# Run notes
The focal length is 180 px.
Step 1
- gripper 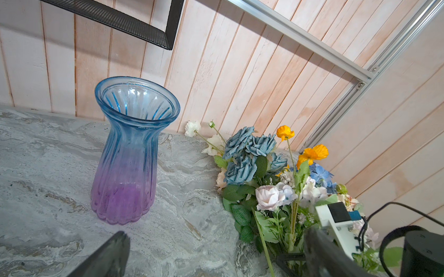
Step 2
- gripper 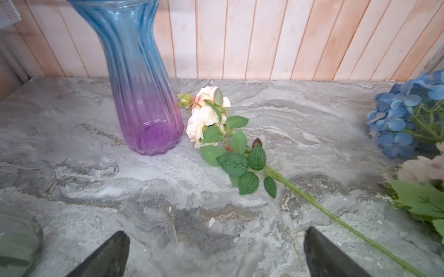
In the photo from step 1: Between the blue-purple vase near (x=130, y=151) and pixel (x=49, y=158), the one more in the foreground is the blue-purple vase near (x=130, y=151).
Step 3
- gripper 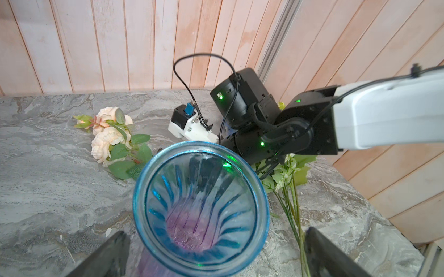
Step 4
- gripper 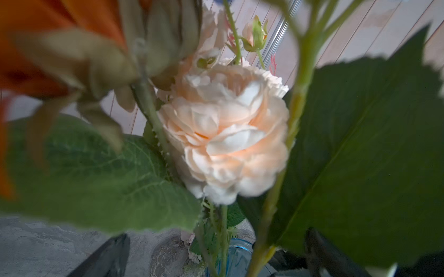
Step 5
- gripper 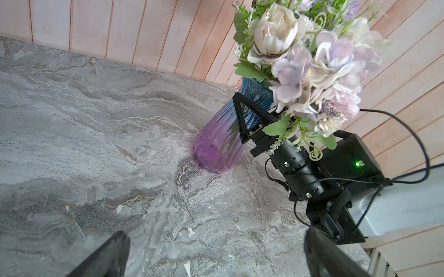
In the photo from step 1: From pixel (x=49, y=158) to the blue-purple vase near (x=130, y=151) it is 0.240 meters.
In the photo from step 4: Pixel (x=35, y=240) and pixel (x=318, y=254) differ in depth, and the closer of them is pixel (x=318, y=254).
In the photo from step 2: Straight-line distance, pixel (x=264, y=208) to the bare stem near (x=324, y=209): 0.086 meters.
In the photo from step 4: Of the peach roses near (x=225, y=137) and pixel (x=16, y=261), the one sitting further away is pixel (x=16, y=261).
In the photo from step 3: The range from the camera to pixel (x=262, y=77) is 0.829 meters.
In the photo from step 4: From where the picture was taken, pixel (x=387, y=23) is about 0.595 meters away.
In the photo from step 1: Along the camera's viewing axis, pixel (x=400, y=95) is 0.634 meters out.
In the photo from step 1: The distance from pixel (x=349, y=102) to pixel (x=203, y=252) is 0.766 meters.
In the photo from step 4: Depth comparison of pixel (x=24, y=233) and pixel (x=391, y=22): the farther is pixel (x=391, y=22).
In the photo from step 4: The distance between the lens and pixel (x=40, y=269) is 0.279 meters.
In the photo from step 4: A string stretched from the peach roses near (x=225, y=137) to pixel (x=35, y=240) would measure 0.428 meters.
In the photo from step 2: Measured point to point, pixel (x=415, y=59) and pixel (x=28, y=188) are 0.966 meters apart.
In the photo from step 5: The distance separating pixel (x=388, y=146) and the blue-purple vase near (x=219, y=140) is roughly 0.575 meters.
